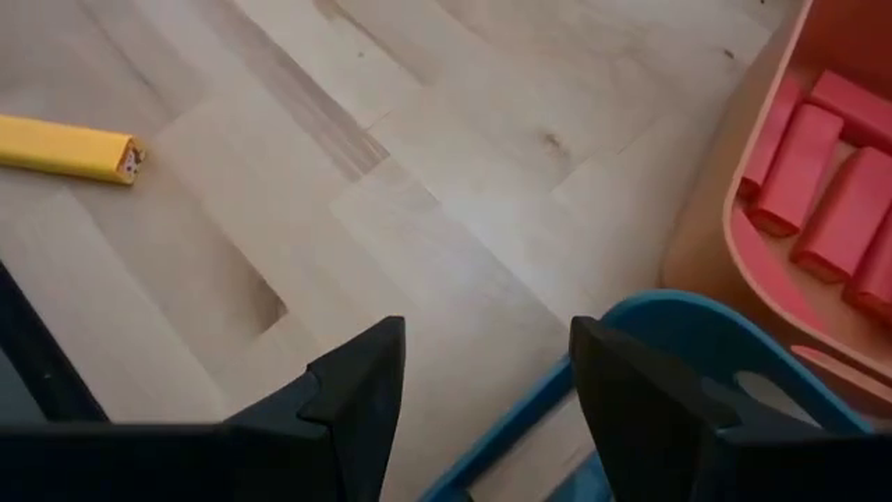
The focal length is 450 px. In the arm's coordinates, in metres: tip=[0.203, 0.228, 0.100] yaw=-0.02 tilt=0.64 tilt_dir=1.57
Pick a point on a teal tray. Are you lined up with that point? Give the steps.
Teal tray: at (707, 335)
Spot straight below the gripper: (475, 356)
Offset right in the image ≈ 0.076 m
Offset up in the image ≈ 0.004 m
Image right, in the arm's axes = (cos(yaw), sin(yaw)) = (cos(-0.02), sin(-0.02)) = (1.000, -0.020)
Image up, in the arm's axes = (-sin(yaw), cos(yaw)) = (0.020, 1.000)
Move = offset right × image right + offset up × image up = 0.076 × (1.000, -0.020) + 0.004 × (0.020, 1.000) = (0.076, 0.002) m
Target = tip + move = (0.203, 0.228) + (0.076, 0.002) = (0.279, 0.230) m
Length of the move = √(0.076² + 0.002²) = 0.076 m
Lined up (within 0.02 m)? 0.076 ≥ 0.02, so no
